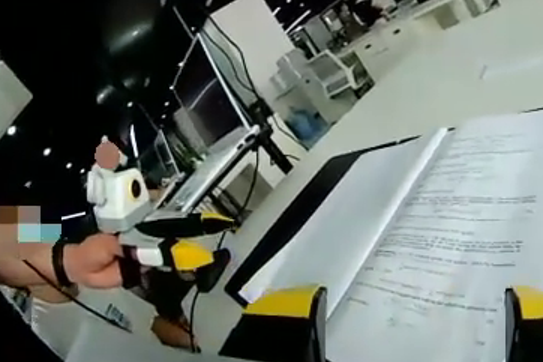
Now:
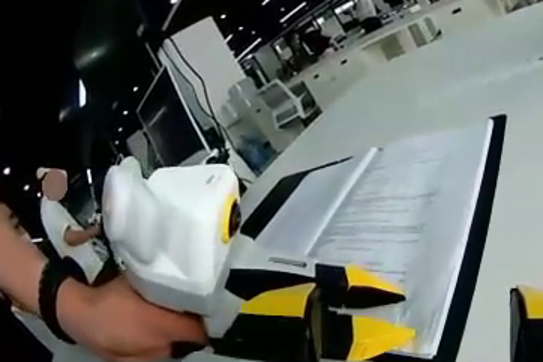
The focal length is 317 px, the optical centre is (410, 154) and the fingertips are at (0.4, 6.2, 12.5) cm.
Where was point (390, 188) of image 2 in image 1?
[469, 181]
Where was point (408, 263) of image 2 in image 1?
[507, 273]
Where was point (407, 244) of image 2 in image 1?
[502, 249]
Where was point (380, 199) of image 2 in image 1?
[457, 193]
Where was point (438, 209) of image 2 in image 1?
[540, 209]
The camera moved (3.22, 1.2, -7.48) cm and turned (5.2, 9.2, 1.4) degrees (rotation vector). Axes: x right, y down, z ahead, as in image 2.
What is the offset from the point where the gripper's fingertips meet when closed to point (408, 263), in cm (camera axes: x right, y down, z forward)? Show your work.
Same point in image 1: (507, 273)
Lens distortion: too large to triangulate
Depth ≈ 25.1 cm
Right of the camera ≈ -0.1 cm
Down from the camera ≈ 9.0 cm
From the fingertips = (right, down, depth) - fingertips = (-0.1, 9.0, 25.1) - (0.4, 6.2, 12.5) = (-0.5, 2.8, 12.6) cm
If I closed now, would that point be between the fingertips? no
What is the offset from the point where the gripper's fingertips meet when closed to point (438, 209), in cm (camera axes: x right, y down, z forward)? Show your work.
Same point in image 1: (540, 209)
Lens distortion: too large to triangulate
Depth ≈ 29.4 cm
Right of the camera = (x - centre x) * depth / focal length = (438 - 410) * 29.4 / 317 = 2.6 cm
Down from the camera = (y - centre y) * depth / focal length = (209 - 154) * 29.4 / 317 = 5.1 cm
From the fingertips = (right, down, depth) - fingertips = (2.6, 5.1, 29.4) - (0.4, 6.2, 12.5) = (2.2, -1.1, 16.9) cm
If I closed now, would that point be between the fingertips? no
